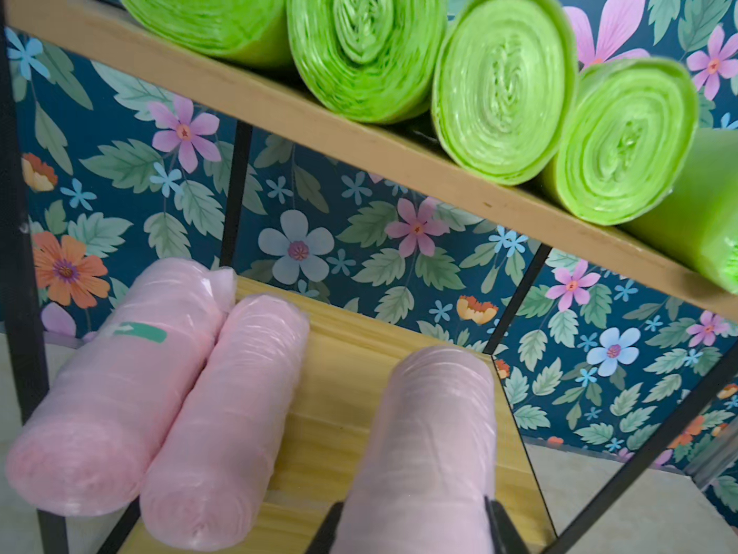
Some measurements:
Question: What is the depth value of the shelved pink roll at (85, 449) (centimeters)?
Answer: Maybe 13.0 centimeters.

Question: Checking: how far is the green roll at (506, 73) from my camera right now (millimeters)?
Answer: It's about 112 millimeters away.

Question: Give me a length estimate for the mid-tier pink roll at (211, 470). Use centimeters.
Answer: around 13.5 centimeters

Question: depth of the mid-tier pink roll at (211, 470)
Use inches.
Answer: I'd estimate 5.4 inches.

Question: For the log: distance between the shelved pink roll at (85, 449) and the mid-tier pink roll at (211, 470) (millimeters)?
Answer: Close to 45 millimeters.

